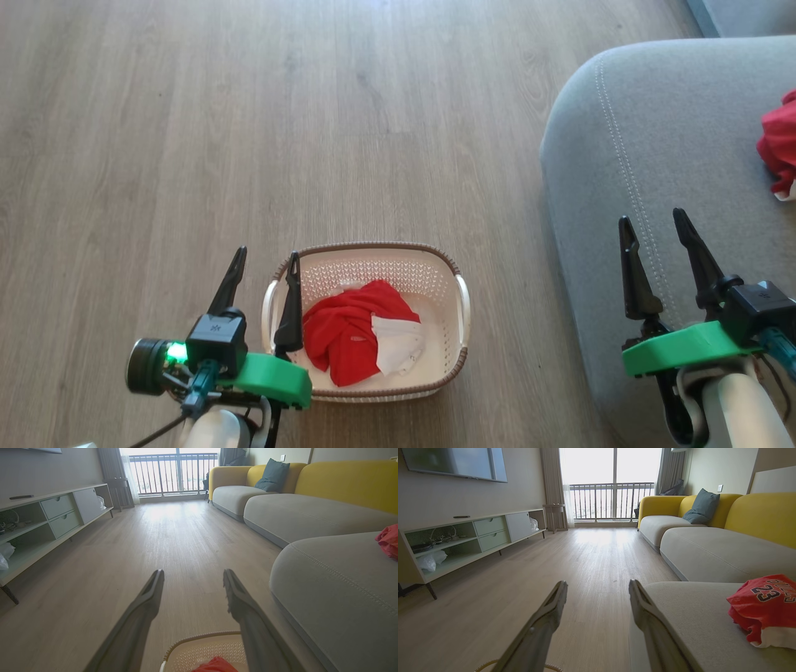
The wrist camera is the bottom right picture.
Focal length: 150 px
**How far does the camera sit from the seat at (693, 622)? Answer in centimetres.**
33.4 centimetres

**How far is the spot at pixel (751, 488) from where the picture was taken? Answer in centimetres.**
139.4 centimetres

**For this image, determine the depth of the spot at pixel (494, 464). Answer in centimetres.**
186.3 centimetres

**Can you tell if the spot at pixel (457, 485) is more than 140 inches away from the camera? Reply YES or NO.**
NO

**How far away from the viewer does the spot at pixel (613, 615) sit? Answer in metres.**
0.879 metres

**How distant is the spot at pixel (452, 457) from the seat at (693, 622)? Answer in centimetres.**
212.7 centimetres

